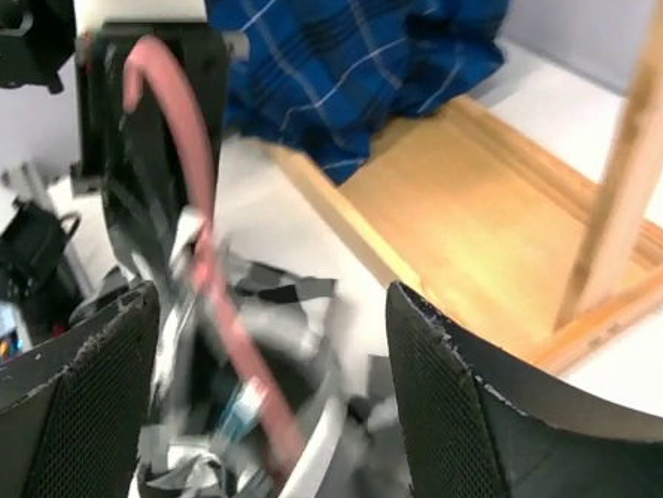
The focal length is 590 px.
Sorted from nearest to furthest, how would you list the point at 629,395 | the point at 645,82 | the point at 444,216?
the point at 645,82
the point at 629,395
the point at 444,216

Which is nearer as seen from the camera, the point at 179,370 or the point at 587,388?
the point at 179,370

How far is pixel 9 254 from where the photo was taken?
20.75 inches

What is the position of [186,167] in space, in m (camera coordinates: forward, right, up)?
(0.257, -0.065, 0.037)

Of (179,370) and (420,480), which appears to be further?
(179,370)

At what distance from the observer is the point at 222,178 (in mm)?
769

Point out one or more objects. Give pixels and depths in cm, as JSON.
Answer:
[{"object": "shirt", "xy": [200, 464], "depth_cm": 25.6}]

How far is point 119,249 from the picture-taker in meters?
0.292

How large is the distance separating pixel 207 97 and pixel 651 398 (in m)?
0.471

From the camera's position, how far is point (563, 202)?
66.0 centimetres

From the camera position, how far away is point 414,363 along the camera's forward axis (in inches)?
4.51

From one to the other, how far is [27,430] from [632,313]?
0.570 m

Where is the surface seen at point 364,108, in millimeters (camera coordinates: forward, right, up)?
(694, 38, 168)

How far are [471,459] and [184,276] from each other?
7.46 inches

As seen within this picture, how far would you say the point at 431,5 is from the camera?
2.244 ft

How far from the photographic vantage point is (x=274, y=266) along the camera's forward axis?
0.661 meters

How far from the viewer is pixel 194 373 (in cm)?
25.8

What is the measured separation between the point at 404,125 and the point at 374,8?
20.0cm
